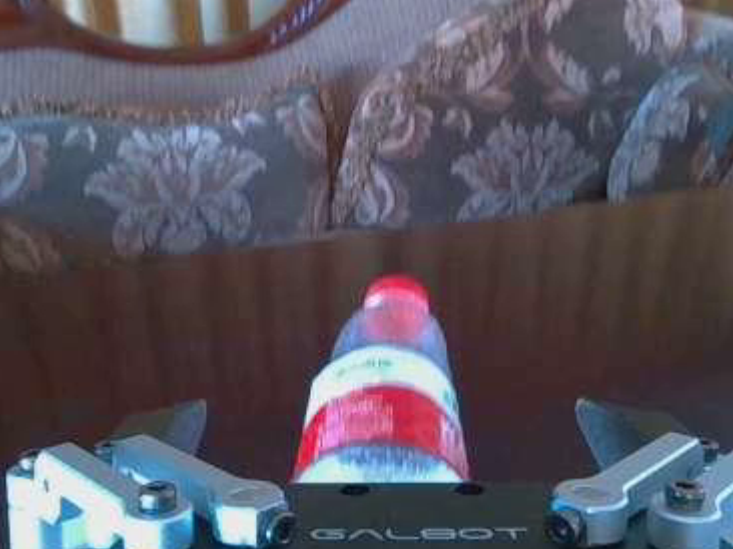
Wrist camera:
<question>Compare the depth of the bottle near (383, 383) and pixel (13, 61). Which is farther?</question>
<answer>pixel (13, 61)</answer>
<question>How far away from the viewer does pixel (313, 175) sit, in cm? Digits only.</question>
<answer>149.2</answer>
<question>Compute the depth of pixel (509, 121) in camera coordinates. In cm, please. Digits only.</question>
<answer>149.2</answer>
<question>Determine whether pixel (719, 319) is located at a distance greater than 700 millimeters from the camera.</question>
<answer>no</answer>
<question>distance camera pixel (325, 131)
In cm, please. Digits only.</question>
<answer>150.4</answer>
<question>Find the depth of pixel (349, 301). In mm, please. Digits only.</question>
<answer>462</answer>
